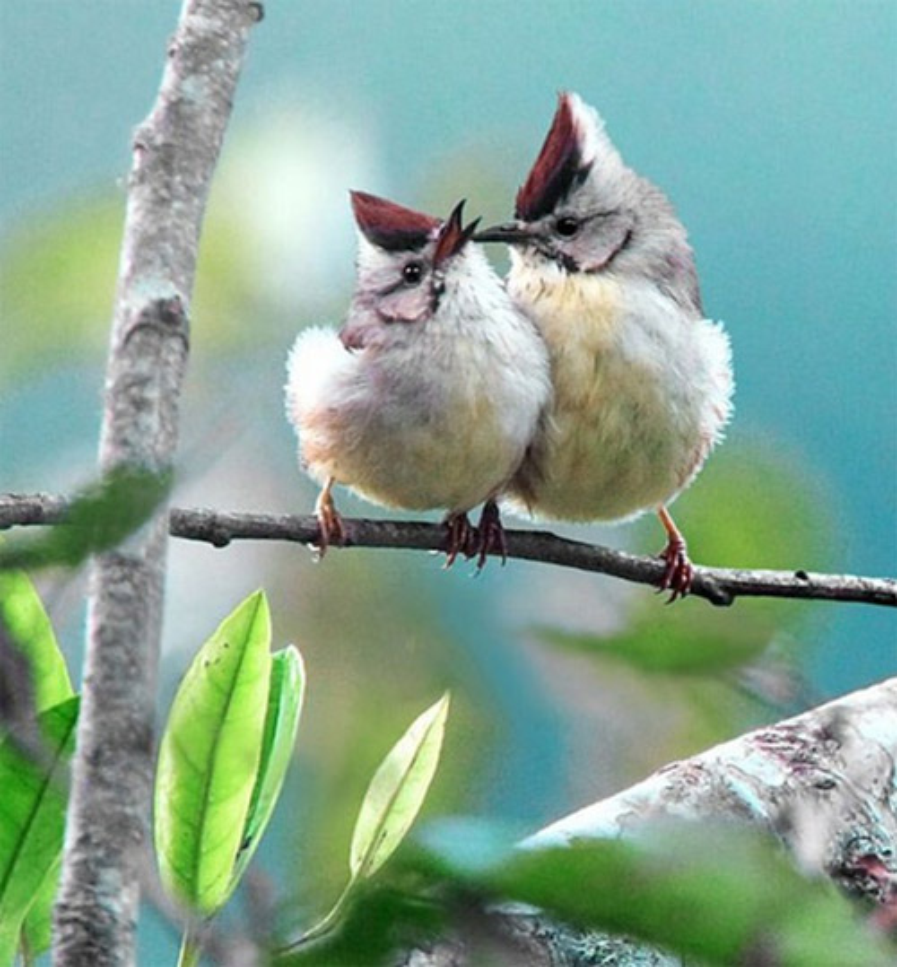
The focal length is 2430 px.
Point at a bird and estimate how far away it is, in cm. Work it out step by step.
Location: (614, 339)
Endpoints: (571, 92), (671, 598)
Apparent size = sqrt((671 - 571)^2 + (598 - 92)^2) = 516 px
Physical size: about 11.5 cm
Distance from the camera = focal length * physical size / apparent size = 2430 * 11.5 / 516 = 54.2 cm
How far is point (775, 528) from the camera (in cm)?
26.3
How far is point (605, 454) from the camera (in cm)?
52.6
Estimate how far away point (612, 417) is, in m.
0.53
